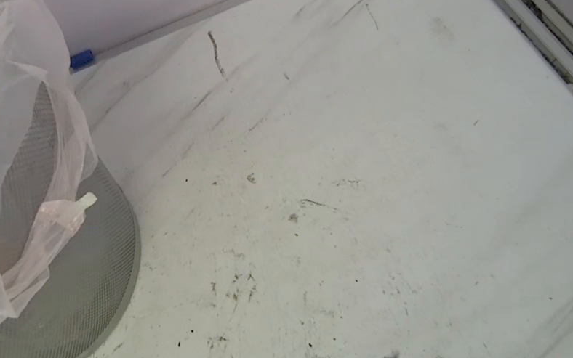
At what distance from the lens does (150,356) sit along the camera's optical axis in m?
0.444

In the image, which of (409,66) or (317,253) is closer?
(317,253)

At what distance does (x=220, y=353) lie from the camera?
442mm

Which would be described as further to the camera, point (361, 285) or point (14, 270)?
point (361, 285)

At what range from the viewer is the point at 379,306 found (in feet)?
1.478

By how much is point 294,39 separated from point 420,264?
258mm

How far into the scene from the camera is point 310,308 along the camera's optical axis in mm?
453

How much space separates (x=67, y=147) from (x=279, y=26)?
349mm

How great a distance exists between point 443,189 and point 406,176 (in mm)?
29

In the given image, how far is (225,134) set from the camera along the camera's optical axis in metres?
0.533

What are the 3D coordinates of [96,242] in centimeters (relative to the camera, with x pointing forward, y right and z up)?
(39.5, -15.9, -5.2)

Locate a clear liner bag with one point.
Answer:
[22, 112]

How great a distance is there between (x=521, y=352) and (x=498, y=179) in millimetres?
128

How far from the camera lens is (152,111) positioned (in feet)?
1.826

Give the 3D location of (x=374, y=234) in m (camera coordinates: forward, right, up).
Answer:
(0.476, 0.068, -0.042)

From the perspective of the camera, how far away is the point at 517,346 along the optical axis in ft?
1.423

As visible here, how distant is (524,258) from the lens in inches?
18.05

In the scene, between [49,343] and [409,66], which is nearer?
[49,343]
